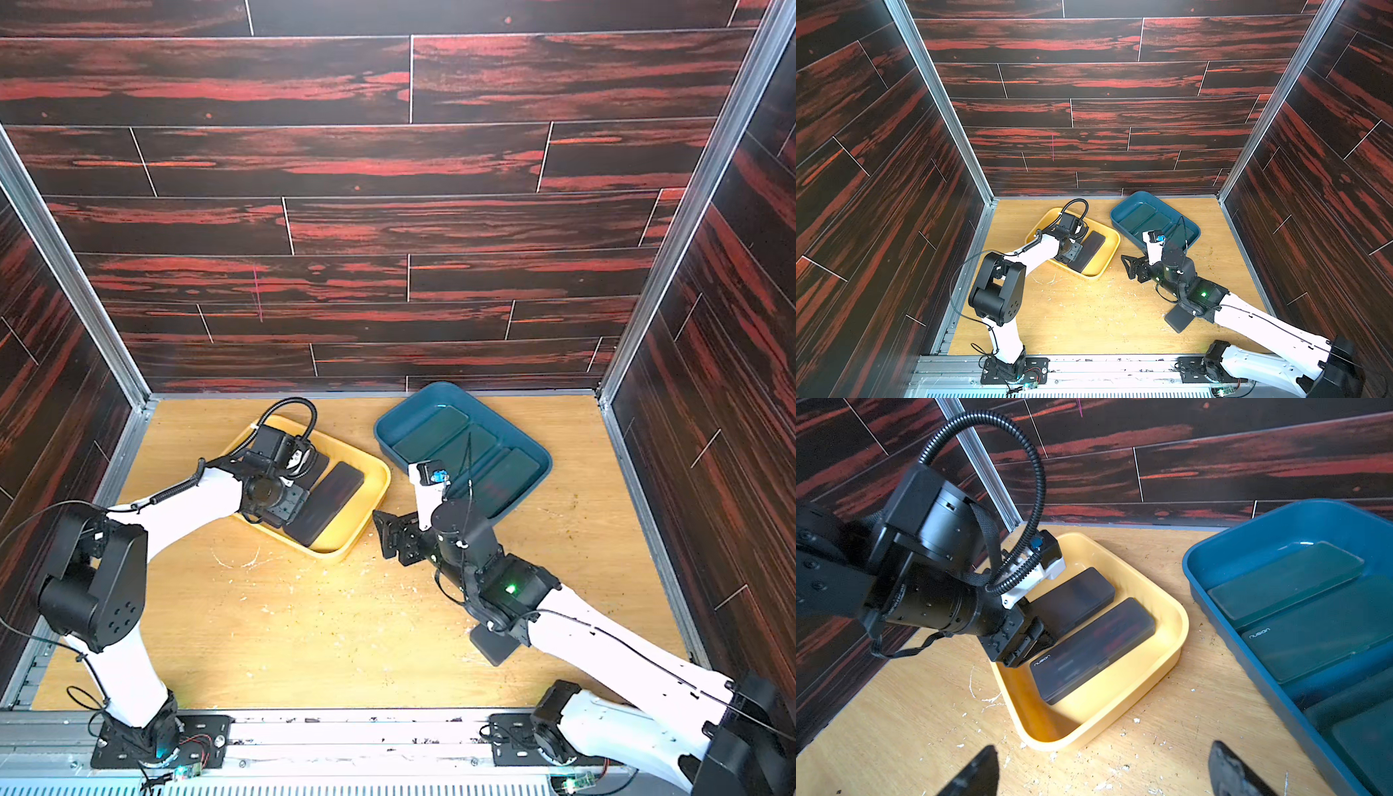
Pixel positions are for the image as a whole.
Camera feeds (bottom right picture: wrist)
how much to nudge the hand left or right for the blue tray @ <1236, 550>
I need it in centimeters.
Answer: 21.7cm to the right.
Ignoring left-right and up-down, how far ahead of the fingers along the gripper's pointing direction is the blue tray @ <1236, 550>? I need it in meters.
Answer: 0.340m.
